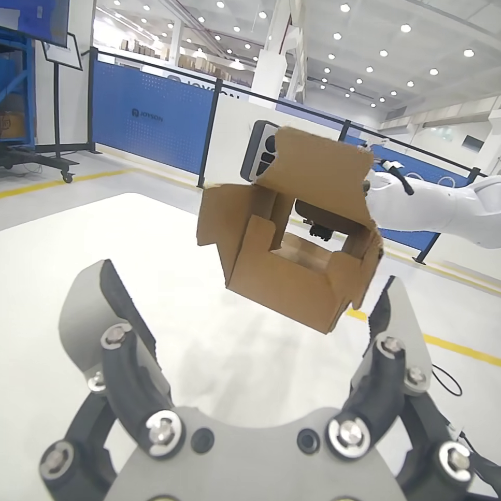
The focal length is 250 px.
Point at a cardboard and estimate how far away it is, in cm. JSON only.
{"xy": [284, 272], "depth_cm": 17.2}
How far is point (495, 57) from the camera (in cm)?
359.6
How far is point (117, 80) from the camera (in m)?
2.695
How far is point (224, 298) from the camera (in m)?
0.416
